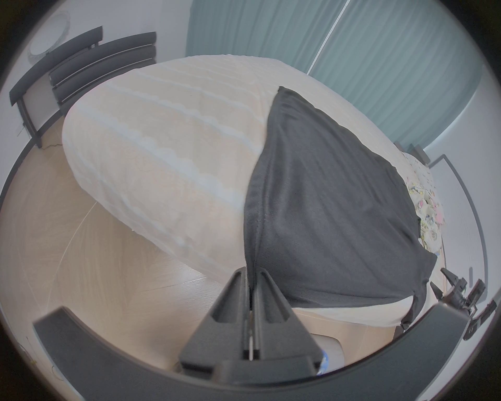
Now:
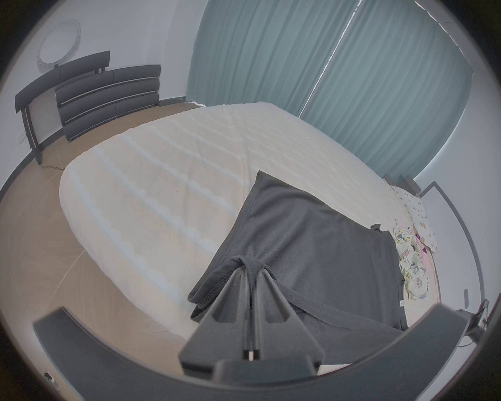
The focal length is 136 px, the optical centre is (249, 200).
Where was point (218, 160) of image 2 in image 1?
[231, 83]
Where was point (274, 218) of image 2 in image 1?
[295, 123]
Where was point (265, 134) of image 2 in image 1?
[275, 76]
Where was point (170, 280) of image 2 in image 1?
[181, 157]
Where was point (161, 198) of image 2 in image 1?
[175, 99]
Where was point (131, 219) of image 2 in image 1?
[142, 114]
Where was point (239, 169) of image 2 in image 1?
[253, 89]
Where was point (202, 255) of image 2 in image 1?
[222, 136]
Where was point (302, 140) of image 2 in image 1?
[312, 87]
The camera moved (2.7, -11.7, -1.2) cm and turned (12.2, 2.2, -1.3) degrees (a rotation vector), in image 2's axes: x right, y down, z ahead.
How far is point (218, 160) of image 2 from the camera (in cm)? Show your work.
In image 1: (231, 83)
Lens distortion: too large to triangulate
Estimated depth ≈ 31.0 cm
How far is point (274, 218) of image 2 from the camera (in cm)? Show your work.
In image 1: (295, 123)
Lens distortion: too large to triangulate
Estimated depth ≈ 24.5 cm
